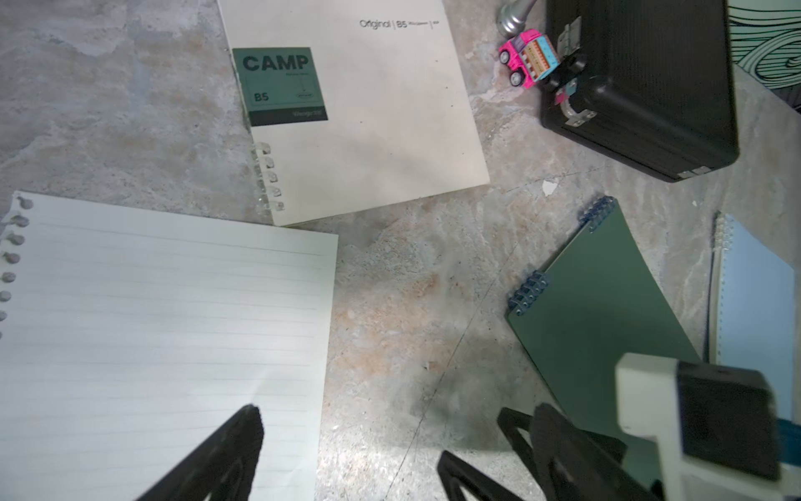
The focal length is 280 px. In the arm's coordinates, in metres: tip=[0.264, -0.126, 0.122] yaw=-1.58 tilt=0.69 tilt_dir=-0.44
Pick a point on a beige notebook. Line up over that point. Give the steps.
Beige notebook: pixel (354, 94)
Where the gripper would land: (343, 354)
Offset right in the image ~ 0.003 m
Offset up in the image ~ 0.191 m
Image right, in the arm's axes = (cos(yaw), sin(yaw)) = (cos(-1.58), sin(-1.58)) = (-0.009, -1.000)
Image up, in the arm's axes = (-sin(yaw), cos(yaw)) = (1.000, -0.009)
Move = offset right * image right + offset up * image up = 0.003 * (-0.009, -1.000) + 0.191 * (1.000, -0.009) = (0.191, -0.005) m
New position = tip + move = (0.264, -0.126) + (0.191, -0.005) = (0.455, -0.131) m
Length of the move = sqrt(0.191**2 + (-0.005)**2) = 0.191 m
Lined up already (within 0.02 m)? 0.191 >= 0.02, so no
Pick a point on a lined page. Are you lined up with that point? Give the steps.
Lined page: pixel (168, 320)
Where the gripper would land: (343, 354)
Offset right in the image ~ -0.108 m
Offset up in the image ~ 0.025 m
Image right, in the arm's axes = (cos(yaw), sin(yaw)) = (cos(-1.58), sin(-1.58)) = (-0.009, -1.000)
Image up, in the arm's axes = (-sin(yaw), cos(yaw)) = (1.000, -0.009)
Move = offset right * image right + offset up * image up = -0.108 * (-0.009, -1.000) + 0.025 * (1.000, -0.009) = (0.026, 0.108) m
New position = tip + move = (0.264, -0.126) + (0.026, 0.108) = (0.290, -0.018) m
Length of the move = sqrt(0.026**2 + 0.108**2) = 0.111 m
Lined up (within 0.02 m)? 0.111 >= 0.02, so no
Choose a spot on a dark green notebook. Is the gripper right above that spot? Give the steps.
Dark green notebook: pixel (590, 310)
Where the gripper would land: (343, 354)
Offset right in the image ~ 0.249 m
Offset up in the image ~ 0.026 m
Image right, in the arm's axes = (cos(yaw), sin(yaw)) = (cos(-1.58), sin(-1.58)) = (-0.009, -1.000)
Image up, in the arm's axes = (-sin(yaw), cos(yaw)) = (1.000, -0.009)
Move = offset right * image right + offset up * image up = 0.249 * (-0.009, -1.000) + 0.026 * (1.000, -0.009) = (0.024, -0.249) m
New position = tip + move = (0.264, -0.126) + (0.024, -0.249) = (0.288, -0.375) m
Length of the move = sqrt(0.024**2 + (-0.249)**2) = 0.250 m
Lined up (within 0.02 m)? 0.250 >= 0.02, so no
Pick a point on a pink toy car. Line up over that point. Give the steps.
Pink toy car: pixel (527, 54)
Where the gripper would land: (343, 354)
Offset right in the image ~ 0.158 m
Offset up in the image ~ 0.246 m
Image right, in the arm's axes = (cos(yaw), sin(yaw)) = (cos(-1.58), sin(-1.58)) = (-0.009, -1.000)
Image up, in the arm's axes = (-sin(yaw), cos(yaw)) = (1.000, -0.009)
Move = offset right * image right + offset up * image up = 0.158 * (-0.009, -1.000) + 0.246 * (1.000, -0.009) = (0.245, -0.160) m
New position = tip + move = (0.264, -0.126) + (0.245, -0.160) = (0.509, -0.286) m
Length of the move = sqrt(0.245**2 + (-0.160)**2) = 0.293 m
Lined up already (within 0.02 m)? 0.293 >= 0.02, so no
